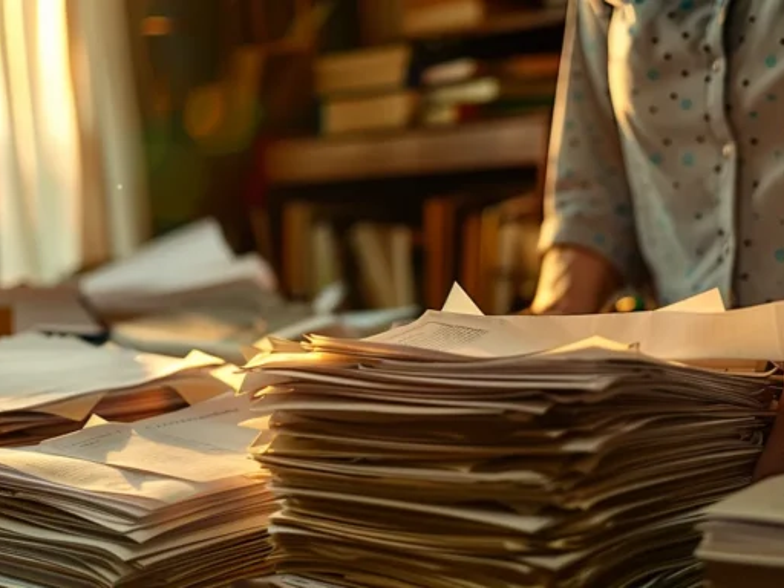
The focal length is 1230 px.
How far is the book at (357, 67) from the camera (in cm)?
302.5
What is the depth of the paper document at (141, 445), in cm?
79.8
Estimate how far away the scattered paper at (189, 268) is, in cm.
201.8
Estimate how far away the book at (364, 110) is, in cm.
301.0
